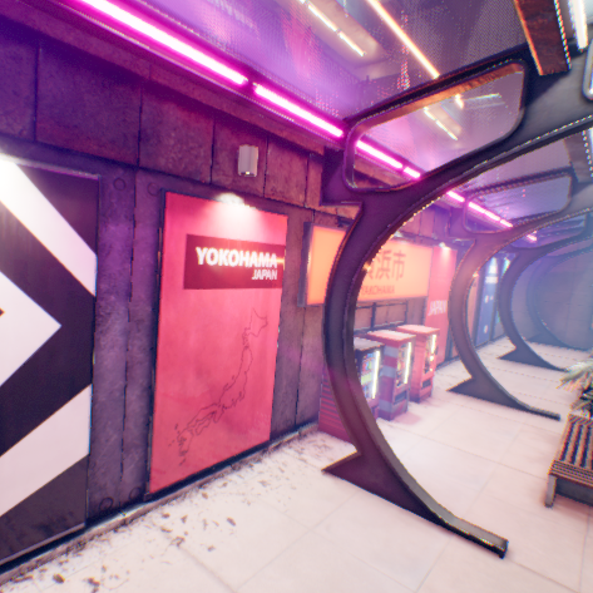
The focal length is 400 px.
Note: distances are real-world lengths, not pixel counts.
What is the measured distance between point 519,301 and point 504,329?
8.85 metres

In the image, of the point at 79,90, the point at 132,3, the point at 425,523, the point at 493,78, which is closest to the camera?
the point at 132,3

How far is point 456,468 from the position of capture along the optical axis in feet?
26.4

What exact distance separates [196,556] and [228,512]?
953mm

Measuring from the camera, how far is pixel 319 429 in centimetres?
911

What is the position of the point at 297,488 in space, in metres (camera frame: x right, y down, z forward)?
(0.01, 3.21, 6.76)

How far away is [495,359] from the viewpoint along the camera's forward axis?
18.6 m

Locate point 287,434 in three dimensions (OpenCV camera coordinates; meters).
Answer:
(-0.20, 2.90, 8.46)

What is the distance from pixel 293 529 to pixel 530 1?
6725 millimetres

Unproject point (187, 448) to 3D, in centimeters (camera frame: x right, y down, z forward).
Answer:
(-170, 235, 617)

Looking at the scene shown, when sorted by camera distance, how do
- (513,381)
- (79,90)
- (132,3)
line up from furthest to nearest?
(513,381), (79,90), (132,3)

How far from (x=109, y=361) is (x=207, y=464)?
2.59m

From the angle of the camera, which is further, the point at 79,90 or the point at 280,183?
the point at 280,183

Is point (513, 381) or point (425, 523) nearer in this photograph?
point (425, 523)

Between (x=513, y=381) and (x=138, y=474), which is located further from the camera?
(x=513, y=381)

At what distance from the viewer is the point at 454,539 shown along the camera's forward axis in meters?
5.92

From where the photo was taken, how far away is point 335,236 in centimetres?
849

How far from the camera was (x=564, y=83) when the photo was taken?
5122 mm

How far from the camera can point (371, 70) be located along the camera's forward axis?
20421 mm

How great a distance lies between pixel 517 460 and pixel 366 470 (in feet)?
12.6

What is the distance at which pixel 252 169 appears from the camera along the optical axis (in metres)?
6.10

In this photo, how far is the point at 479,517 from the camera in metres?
6.53

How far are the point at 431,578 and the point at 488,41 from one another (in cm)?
1974
